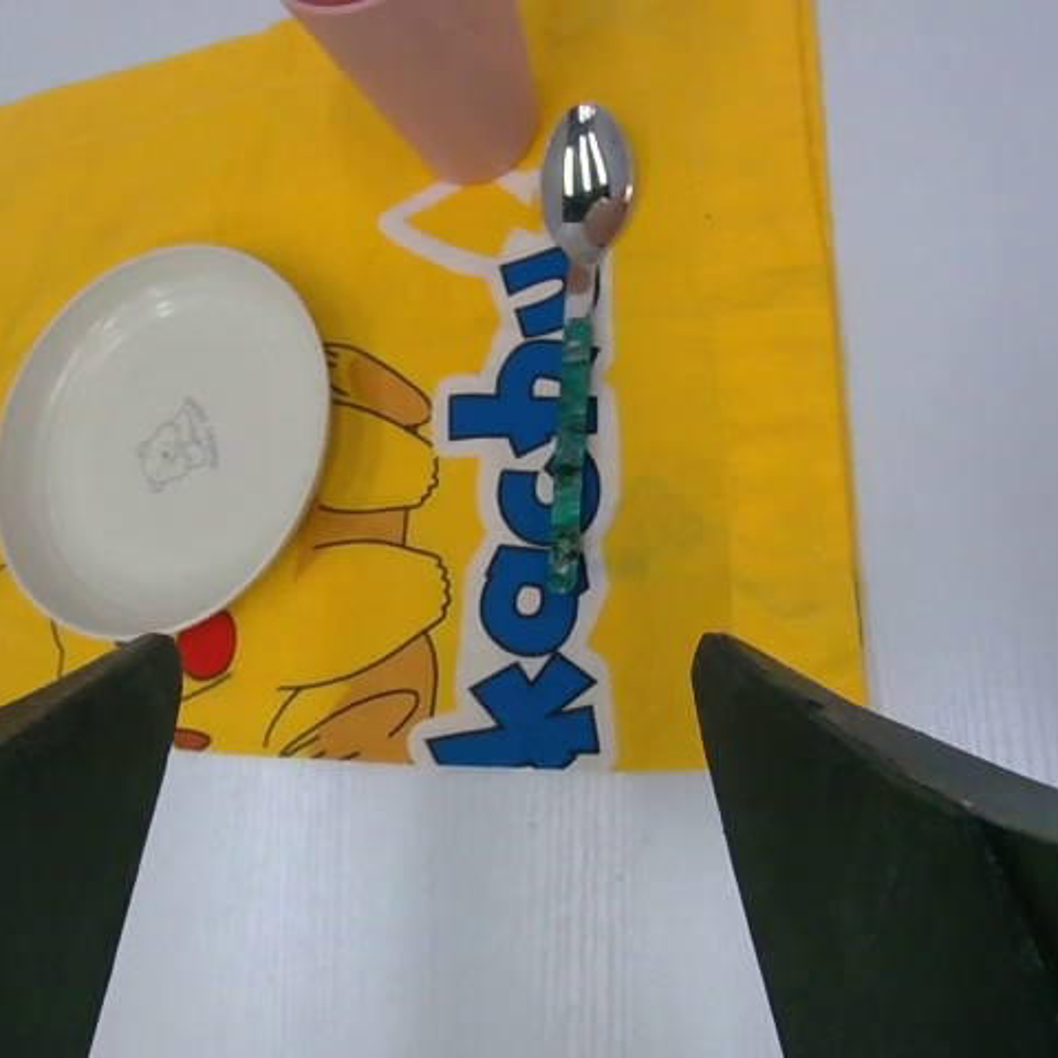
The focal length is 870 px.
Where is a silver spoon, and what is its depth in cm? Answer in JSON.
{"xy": [585, 175], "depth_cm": 36.7}
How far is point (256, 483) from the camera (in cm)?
41.4
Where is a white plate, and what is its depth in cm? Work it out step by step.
Pixel: (164, 419)
Opposite edges: (20, 583), (300, 303)
Size in pixels = sqrt((300 - 20)**2 + (583 - 303)**2) = 396 px
Real size ~ 19.7 cm
Distance from the camera = focal length * real size / size in pixels = 870 * 19.7 / 396 = 43.3 cm
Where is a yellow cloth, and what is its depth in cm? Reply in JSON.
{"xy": [239, 144], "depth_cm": 46.6}
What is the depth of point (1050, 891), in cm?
6.4
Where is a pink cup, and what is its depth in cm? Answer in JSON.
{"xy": [439, 65], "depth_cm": 33.1}
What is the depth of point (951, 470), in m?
0.316
